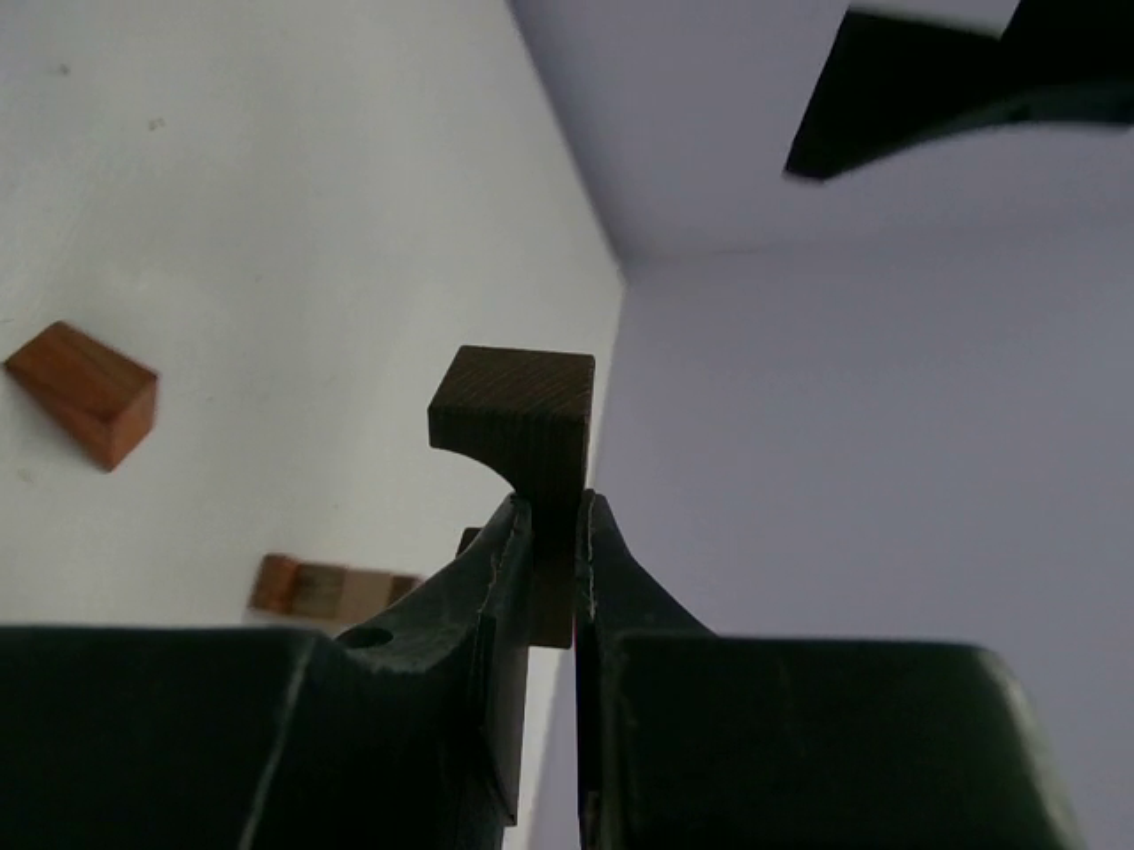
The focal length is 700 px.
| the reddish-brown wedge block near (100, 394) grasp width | 3.4 centimeters. |
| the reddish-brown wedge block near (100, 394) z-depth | 26.6 centimeters. |
